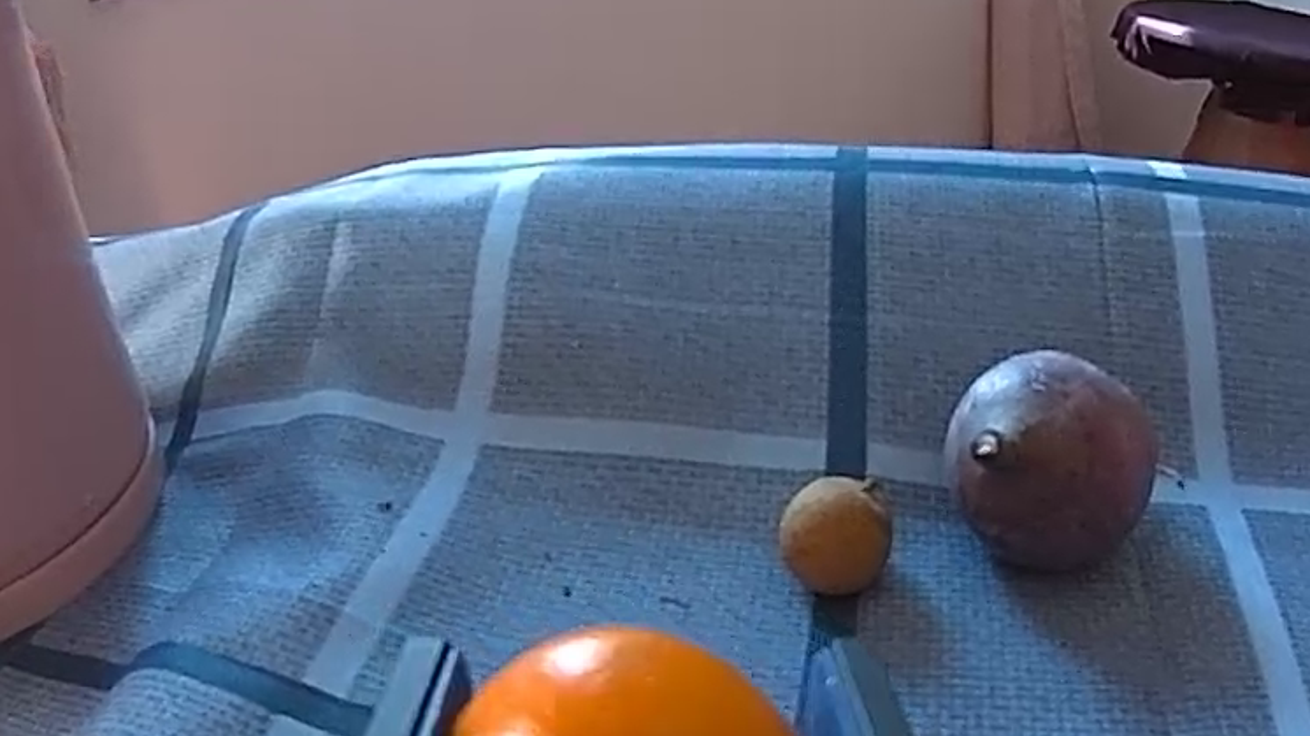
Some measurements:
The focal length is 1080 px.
Q: If something struck the purple fruit at (1052, 445) on its right as seen in the photo, would the purple fruit at (1052, 445) move toward the edge or the middle of the frame?
A: the middle
Q: Turn the picture a full 360 degrees. Is the small brown fruit at (838, 526) now to the left or right of the purple fruit at (1052, 445)?
A: left
